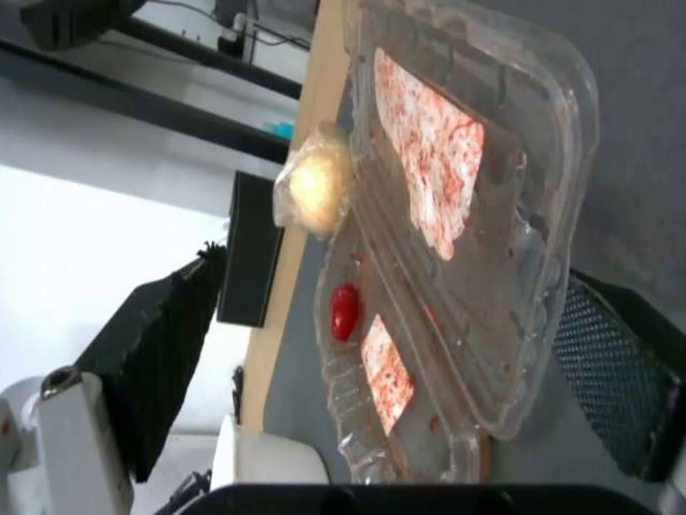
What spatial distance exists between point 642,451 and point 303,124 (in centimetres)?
58.8

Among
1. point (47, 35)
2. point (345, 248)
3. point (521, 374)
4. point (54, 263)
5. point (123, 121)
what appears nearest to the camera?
point (521, 374)

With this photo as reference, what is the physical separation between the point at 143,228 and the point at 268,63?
3.663ft

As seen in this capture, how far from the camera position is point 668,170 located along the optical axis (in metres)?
0.115

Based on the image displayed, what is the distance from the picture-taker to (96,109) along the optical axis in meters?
0.805

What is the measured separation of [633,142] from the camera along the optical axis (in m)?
0.125

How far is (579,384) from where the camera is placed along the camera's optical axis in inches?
3.74

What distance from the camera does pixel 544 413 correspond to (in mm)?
145

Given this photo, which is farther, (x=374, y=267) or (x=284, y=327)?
(x=284, y=327)

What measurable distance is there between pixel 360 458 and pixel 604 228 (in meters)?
0.166

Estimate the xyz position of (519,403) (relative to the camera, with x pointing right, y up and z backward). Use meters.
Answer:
(0.077, -0.049, -0.153)

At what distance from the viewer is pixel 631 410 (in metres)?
0.077

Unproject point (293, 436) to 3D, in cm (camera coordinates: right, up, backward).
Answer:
(-6.5, -17.1, -44.1)

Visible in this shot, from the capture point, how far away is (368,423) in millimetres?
242

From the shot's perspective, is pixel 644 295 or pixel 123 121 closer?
pixel 644 295

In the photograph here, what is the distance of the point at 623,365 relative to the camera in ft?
0.260

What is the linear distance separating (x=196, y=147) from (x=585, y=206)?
91.2 cm

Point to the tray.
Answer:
(458, 215)
